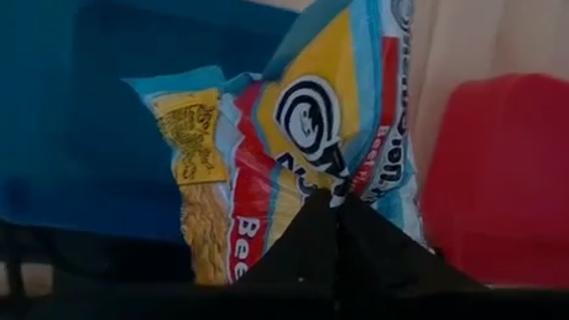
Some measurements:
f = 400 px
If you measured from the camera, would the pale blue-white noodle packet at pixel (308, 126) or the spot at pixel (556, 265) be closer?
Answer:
Of the pale blue-white noodle packet at pixel (308, 126) and the spot at pixel (556, 265), nearest the camera position is the pale blue-white noodle packet at pixel (308, 126).
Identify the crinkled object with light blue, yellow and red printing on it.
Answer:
It is a packet of beef-flavoured instant noodles.
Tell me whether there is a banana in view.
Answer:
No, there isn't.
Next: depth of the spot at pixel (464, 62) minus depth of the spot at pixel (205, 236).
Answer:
From the viewpoint, the spot at pixel (464, 62) is farther than the spot at pixel (205, 236) by approximately 0.137 m.
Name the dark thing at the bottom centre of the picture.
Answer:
The gripper
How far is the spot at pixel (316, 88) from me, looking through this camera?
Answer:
Measured from the camera, the spot at pixel (316, 88) is 0.103 m away.
